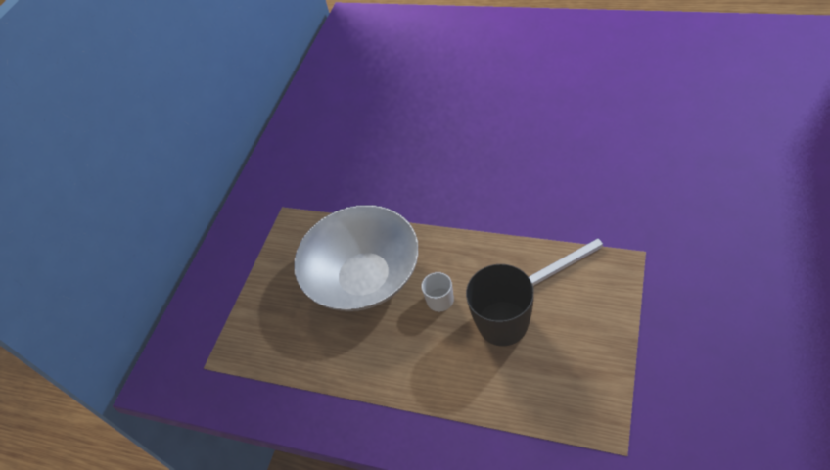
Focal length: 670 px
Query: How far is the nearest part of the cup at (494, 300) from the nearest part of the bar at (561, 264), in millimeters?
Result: 33 mm.
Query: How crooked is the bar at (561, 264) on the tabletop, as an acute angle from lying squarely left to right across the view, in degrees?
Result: 28 deg.
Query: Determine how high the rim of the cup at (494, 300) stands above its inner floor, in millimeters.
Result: 92 mm.
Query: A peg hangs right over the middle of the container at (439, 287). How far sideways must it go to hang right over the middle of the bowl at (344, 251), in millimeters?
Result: 147 mm.
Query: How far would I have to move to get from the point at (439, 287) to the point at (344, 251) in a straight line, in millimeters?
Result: 191 mm.
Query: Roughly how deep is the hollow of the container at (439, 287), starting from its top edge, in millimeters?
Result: 43 mm.
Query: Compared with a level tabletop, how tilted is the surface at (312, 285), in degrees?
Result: 44 deg.
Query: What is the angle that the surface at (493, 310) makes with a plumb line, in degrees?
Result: 89 deg.
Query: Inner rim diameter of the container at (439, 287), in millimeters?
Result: 46 mm.
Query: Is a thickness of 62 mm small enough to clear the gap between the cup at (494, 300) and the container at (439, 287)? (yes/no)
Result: No.
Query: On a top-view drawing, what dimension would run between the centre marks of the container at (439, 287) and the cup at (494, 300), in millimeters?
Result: 113 mm.
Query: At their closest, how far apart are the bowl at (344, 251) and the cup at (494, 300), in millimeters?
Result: 106 mm.
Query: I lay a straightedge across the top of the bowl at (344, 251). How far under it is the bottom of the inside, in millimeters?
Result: 58 mm.
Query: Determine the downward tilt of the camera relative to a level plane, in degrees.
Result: 52 deg.
